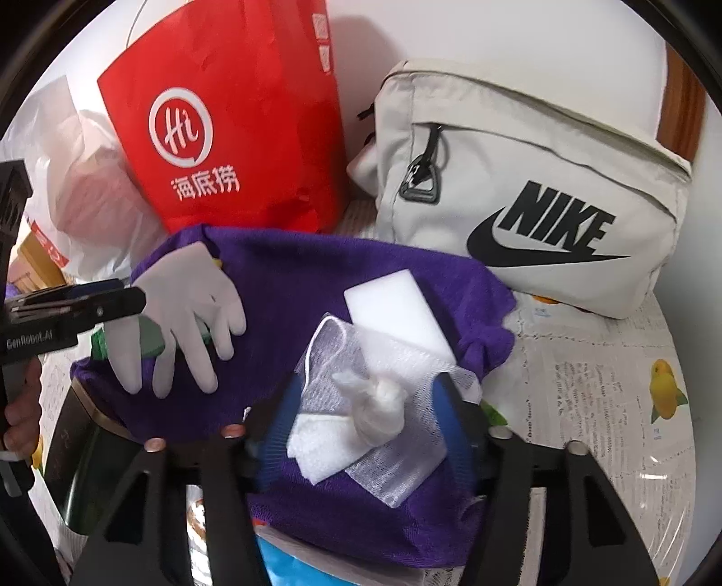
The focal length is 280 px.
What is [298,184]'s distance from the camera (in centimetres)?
21.2

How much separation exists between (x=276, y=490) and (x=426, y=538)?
0.309 ft

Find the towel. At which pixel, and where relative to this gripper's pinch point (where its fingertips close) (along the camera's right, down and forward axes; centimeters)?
(293,270), offset (-6.9, -6.9, 11.8)

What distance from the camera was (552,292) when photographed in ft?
0.648

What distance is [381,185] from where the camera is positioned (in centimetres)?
22.5

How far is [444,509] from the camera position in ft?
0.350

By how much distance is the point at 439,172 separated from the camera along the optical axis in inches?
7.26

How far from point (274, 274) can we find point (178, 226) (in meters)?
0.161

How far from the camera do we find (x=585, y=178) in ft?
0.456

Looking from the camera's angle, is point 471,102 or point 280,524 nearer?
point 280,524

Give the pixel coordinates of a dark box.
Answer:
(76, 450)

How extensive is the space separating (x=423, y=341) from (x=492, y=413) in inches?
2.85

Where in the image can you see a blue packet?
[289, 564]

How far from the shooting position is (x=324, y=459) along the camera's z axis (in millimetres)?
135

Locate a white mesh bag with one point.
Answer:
[406,374]

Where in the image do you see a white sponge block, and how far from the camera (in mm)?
[396, 311], 176 mm

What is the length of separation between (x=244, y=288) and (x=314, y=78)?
20.4 centimetres

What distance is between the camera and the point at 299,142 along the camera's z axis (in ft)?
0.607

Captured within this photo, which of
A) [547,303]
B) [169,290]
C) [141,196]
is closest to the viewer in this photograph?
[169,290]

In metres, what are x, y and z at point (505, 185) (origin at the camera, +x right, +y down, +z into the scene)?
(0.097, -0.085, 0.164)

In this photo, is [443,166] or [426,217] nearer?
[443,166]

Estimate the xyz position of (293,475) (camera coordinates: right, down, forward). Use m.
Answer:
(-0.046, 0.105, 0.146)

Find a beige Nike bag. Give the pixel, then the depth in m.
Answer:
(541, 203), 0.159 m
